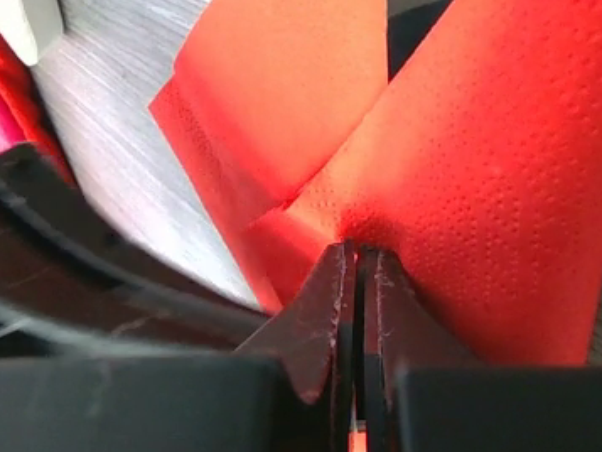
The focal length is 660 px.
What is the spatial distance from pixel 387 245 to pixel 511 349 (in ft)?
0.121

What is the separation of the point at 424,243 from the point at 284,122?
2.25 inches

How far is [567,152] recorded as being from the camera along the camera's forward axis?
95mm

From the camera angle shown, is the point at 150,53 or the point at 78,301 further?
the point at 150,53

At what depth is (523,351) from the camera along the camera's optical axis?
12.8 centimetres

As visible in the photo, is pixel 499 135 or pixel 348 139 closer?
pixel 499 135

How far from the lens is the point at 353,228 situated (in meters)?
0.160

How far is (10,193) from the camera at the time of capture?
0.599ft

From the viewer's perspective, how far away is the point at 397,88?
0.393 feet

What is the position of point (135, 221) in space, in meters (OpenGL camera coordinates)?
(-0.086, 0.003, -0.359)

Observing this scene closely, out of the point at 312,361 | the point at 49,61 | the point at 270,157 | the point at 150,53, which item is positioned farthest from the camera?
the point at 49,61

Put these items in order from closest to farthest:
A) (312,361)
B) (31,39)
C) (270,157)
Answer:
(312,361) → (270,157) → (31,39)

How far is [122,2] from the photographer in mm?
213

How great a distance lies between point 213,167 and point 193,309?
0.195 feet

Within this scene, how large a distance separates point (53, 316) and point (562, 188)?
119 mm

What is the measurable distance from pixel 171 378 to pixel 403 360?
0.166 feet

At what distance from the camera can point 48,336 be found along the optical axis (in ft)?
0.530

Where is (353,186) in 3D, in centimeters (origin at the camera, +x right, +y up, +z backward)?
(1.2, 0.9, -15.2)

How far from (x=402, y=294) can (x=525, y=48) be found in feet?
0.142

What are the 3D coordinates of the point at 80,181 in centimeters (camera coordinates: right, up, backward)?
(-13.9, 2.9, -43.6)

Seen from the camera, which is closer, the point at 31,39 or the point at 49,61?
the point at 31,39

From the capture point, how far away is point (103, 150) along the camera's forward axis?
1.116 ft

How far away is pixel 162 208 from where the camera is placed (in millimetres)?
298
